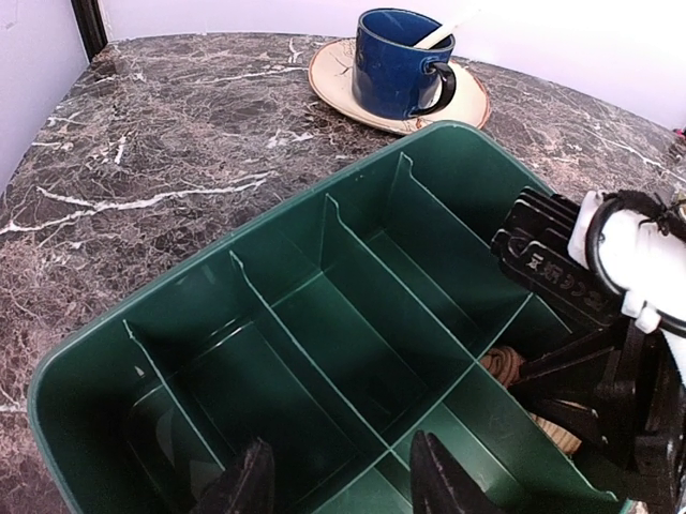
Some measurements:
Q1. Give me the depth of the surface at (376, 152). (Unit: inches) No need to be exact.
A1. 8 inches

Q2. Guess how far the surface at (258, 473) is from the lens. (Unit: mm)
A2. 74 millimetres

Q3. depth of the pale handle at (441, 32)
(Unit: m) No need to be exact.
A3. 0.29 metres

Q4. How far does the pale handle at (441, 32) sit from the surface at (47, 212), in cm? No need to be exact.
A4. 39 centimetres

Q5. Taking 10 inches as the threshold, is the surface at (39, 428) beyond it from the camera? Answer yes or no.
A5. no

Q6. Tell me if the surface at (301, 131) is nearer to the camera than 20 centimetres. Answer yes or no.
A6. no

